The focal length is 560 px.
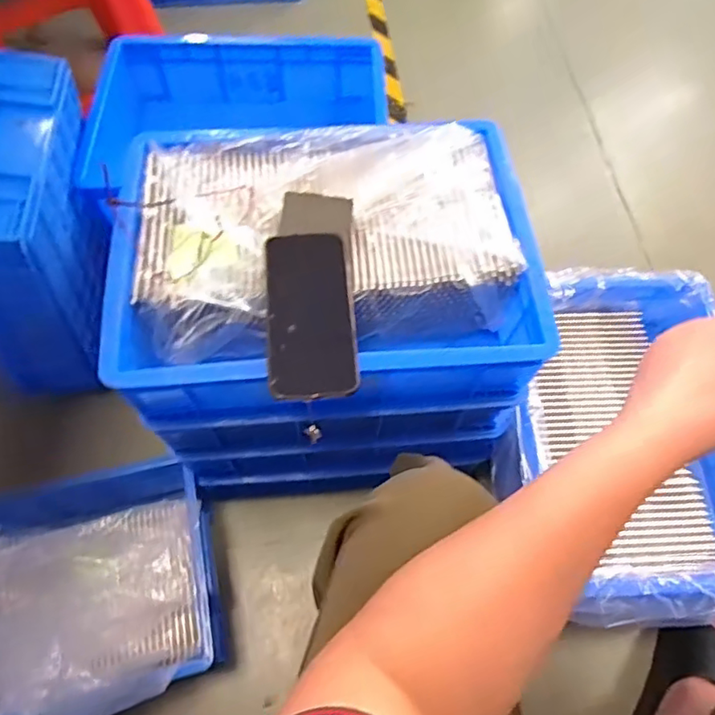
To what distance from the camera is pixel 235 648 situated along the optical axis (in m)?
0.75

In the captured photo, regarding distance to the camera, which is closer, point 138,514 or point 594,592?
point 594,592

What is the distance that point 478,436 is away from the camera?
2.259 ft

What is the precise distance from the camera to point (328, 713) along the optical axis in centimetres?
25.7

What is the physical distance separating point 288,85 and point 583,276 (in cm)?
53.8

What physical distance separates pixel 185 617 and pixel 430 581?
1.589ft

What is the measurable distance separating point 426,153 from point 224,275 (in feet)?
0.83

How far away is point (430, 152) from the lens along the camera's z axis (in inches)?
23.93

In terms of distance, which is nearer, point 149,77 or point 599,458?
point 599,458

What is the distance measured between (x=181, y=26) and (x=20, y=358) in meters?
0.88

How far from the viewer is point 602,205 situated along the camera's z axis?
1166mm

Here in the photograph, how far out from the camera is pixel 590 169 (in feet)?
3.90

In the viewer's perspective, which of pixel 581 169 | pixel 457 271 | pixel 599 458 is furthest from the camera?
pixel 581 169

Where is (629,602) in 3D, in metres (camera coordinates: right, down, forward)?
(0.293, 0.264, 0.608)

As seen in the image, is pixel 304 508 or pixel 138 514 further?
pixel 304 508

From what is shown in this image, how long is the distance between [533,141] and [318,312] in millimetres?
1038

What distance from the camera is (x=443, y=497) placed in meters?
0.38

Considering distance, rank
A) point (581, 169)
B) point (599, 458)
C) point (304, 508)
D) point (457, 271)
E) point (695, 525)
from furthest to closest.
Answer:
point (581, 169) > point (304, 508) > point (695, 525) > point (457, 271) > point (599, 458)

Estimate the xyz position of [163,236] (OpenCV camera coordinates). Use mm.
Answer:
(-193, -120, 562)

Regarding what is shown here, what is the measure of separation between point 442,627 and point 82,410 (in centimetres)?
82.5

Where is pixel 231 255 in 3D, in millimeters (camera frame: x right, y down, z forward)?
(-123, -100, 551)

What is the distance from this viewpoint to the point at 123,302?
0.53 meters

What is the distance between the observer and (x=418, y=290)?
0.56 metres
